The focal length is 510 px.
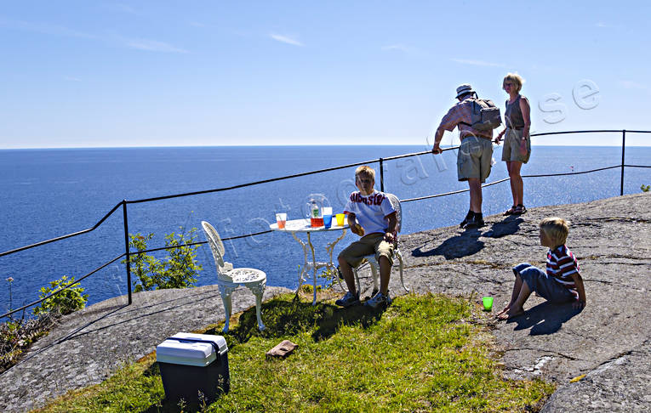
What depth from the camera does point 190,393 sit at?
3670 mm

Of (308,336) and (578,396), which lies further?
(308,336)

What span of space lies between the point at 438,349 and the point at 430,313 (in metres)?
0.76

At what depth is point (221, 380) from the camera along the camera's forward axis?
372 cm

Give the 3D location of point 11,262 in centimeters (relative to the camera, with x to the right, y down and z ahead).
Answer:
(-2607, 463, 4256)

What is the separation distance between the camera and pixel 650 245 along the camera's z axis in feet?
18.5

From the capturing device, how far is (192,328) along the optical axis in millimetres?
5262

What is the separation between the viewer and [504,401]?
3.15m

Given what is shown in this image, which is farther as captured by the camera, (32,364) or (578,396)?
(32,364)

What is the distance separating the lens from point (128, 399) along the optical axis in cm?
385

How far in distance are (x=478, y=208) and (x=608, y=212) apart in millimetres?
1824

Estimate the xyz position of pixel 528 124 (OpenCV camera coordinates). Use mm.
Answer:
(2816, -1137, 7098)

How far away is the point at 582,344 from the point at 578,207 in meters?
5.00

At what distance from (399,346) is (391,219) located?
1.44 meters

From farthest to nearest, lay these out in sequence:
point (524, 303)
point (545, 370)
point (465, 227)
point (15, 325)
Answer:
point (465, 227) > point (15, 325) > point (524, 303) > point (545, 370)

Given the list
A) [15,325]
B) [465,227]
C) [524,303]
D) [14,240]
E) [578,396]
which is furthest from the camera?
[14,240]

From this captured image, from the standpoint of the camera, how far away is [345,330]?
4633mm

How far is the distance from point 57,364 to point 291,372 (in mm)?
2388

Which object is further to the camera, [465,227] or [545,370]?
[465,227]

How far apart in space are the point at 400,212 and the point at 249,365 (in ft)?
8.14

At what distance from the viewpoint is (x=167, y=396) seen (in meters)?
3.75

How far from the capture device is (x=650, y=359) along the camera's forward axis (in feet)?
10.1

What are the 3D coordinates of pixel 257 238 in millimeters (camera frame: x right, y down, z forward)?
(-6391, 2996, 48125)
